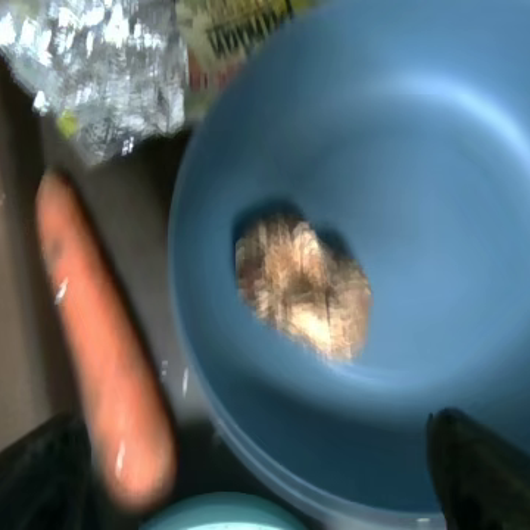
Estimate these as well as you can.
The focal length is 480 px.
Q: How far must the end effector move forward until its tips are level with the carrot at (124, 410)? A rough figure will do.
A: 7 cm
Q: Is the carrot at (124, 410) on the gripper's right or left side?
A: Left
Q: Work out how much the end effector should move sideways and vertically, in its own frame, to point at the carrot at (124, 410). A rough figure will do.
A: 5 cm left, 6 cm down
